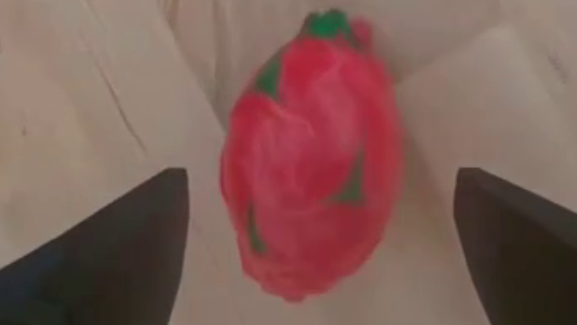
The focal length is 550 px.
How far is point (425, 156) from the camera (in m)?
0.166
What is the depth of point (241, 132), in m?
0.125
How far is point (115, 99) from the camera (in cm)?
18.9
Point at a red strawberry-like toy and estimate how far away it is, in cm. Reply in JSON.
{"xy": [313, 149], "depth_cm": 11.8}
